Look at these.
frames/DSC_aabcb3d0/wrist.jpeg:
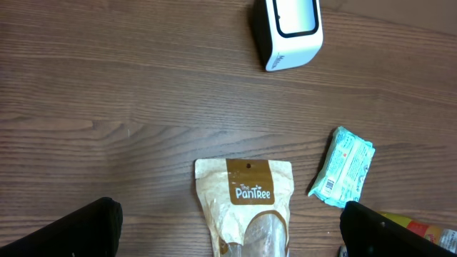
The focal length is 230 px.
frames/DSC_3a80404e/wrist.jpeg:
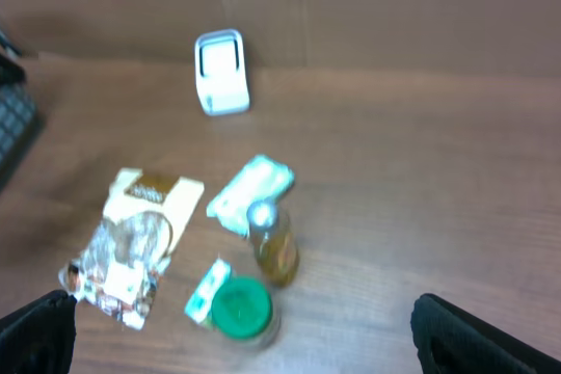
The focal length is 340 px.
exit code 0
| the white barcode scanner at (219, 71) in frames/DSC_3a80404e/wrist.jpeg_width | 3.7 inches. |
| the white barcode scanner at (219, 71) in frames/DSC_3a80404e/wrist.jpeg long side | 6.0 inches. |
